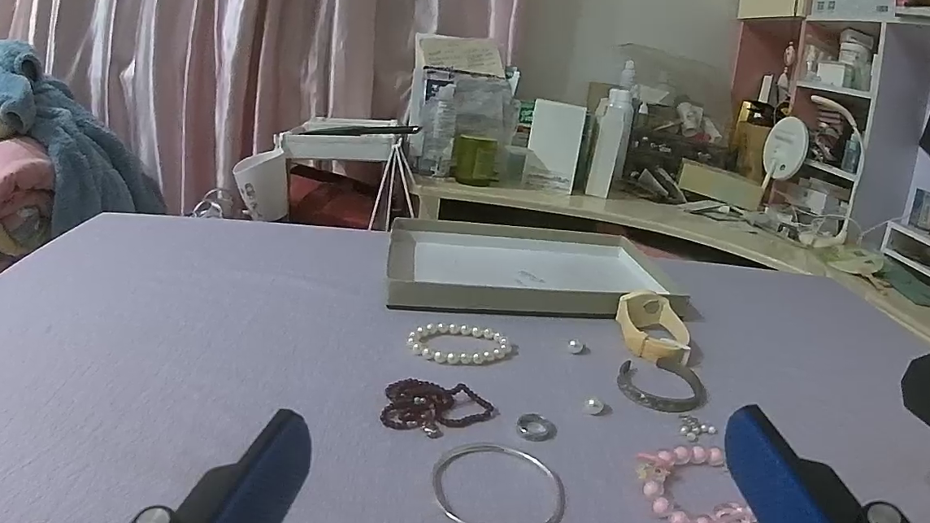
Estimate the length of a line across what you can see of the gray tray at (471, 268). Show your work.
True size ≈ 30.9 cm
Edges: (388, 262), (665, 277)
Apparent size = √((665 - 388)² + (277 - 262)²) = 277 px
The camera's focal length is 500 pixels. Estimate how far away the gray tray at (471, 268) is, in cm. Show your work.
Distance = focal length · true size / apparent size = 500 · 30.9 / 277 = 55.8 cm
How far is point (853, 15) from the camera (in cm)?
89.1
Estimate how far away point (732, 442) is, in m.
0.106
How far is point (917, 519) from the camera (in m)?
0.236
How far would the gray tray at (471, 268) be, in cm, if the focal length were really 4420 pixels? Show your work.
Distance = focal length · true size / apparent size = 4420 · 30.9 / 277 = 493.1 cm
